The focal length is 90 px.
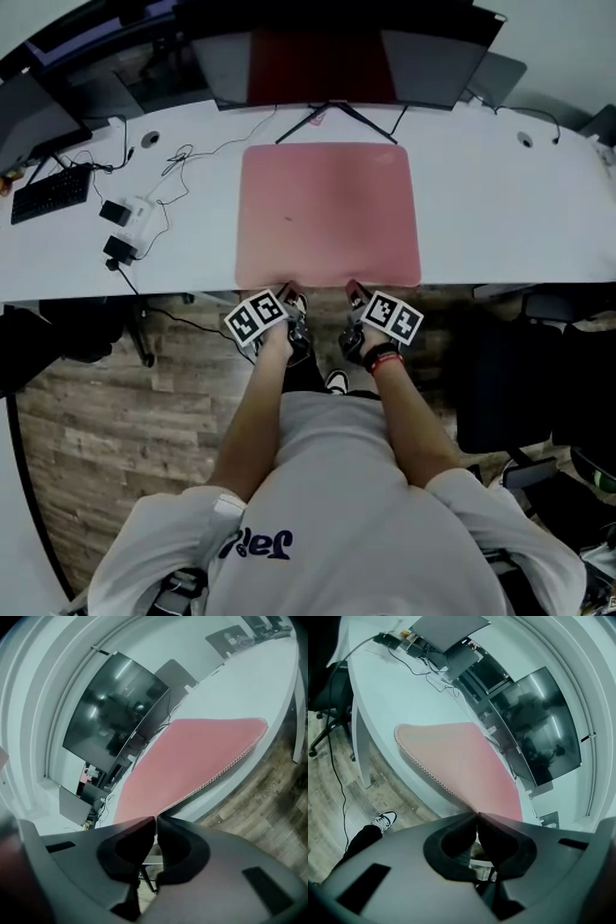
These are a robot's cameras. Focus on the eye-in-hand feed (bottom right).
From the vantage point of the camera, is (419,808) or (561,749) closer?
(561,749)

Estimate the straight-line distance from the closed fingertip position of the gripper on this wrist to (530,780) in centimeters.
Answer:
72.8

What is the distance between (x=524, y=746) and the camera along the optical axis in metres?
0.413

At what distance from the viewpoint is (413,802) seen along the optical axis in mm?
783

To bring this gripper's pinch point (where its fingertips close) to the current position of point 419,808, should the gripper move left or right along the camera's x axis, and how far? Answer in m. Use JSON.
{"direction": "left", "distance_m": 0.425}

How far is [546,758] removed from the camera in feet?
1.271

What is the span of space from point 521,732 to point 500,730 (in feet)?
0.531

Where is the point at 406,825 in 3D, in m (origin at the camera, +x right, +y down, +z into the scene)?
(-0.473, 0.458, 0.660)

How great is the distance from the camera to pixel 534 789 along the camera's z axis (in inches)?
25.21

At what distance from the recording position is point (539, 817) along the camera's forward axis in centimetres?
78.8

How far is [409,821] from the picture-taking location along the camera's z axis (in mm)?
688

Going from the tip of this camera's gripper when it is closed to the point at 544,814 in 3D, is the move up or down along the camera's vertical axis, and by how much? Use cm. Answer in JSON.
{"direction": "down", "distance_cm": 49.6}

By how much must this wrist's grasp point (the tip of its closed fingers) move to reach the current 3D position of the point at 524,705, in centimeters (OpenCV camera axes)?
(25.9, -36.6, 20.9)

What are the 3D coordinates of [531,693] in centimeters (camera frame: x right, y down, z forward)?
(30.8, -36.3, 27.4)

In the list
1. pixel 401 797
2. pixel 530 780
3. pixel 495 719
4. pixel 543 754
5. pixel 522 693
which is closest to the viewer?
pixel 522 693

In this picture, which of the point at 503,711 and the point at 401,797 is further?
the point at 401,797

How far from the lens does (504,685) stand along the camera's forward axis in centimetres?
59.3

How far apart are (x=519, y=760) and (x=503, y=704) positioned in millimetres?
393

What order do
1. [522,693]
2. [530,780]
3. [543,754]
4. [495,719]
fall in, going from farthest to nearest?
[530,780], [495,719], [543,754], [522,693]

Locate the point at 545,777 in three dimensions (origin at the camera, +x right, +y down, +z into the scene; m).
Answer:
(0.528, 0.047, 0.440)

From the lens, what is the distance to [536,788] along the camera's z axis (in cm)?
62.8

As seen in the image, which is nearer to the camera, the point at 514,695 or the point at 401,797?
the point at 514,695

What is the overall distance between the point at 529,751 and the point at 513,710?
23.8 centimetres

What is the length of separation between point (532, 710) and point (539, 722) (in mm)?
73

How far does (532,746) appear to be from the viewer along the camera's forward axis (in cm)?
39.7

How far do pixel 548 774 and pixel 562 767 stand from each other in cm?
10.2

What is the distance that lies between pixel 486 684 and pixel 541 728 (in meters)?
0.715
